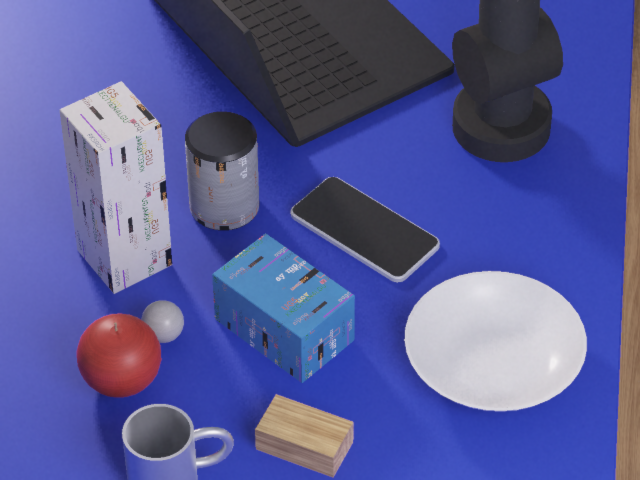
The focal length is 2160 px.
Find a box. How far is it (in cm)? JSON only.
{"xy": [117, 186], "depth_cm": 211.1}
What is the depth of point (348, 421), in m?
2.06
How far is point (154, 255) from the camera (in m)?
2.21
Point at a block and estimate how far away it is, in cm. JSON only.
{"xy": [304, 435], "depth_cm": 204.9}
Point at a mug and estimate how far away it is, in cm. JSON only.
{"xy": [167, 444], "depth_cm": 206.2}
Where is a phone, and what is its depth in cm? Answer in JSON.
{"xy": [365, 229], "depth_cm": 226.3}
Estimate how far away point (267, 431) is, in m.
2.05
